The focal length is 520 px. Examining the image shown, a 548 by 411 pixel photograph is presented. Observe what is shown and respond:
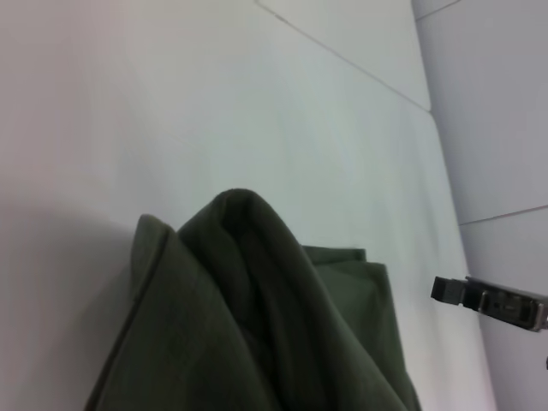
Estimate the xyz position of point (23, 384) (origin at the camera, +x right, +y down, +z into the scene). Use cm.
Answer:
(-11.4, 8.1, 24.4)

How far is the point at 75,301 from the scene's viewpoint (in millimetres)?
276

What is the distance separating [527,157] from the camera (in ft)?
2.77

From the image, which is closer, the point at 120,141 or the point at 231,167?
the point at 120,141

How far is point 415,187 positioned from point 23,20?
584 mm

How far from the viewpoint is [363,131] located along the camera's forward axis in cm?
64.3

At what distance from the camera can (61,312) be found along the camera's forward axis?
0.878 feet

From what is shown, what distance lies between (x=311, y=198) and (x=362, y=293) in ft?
0.35

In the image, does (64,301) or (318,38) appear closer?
(64,301)

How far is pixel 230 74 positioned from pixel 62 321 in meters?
0.25

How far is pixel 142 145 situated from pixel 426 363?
0.46 meters

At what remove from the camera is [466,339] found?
30.64 inches

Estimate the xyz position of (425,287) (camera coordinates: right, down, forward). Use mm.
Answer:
(208, 104, 694)

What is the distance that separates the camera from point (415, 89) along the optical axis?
2.823 feet

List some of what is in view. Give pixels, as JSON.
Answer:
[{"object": "fabric", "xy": [248, 326]}]

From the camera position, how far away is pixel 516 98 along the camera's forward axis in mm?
858

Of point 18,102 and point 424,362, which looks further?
point 424,362

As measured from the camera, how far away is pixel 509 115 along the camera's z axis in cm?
86.3
